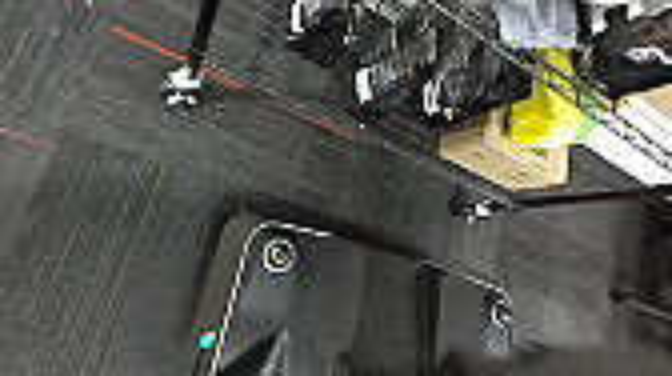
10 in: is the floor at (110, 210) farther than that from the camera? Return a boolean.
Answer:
True
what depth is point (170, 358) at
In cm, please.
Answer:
74.7 cm
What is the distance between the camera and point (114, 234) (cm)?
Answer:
72.5 cm
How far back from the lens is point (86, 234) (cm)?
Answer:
70.3 cm
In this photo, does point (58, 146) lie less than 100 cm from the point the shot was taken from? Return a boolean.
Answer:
True
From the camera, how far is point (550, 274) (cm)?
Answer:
134.5 cm
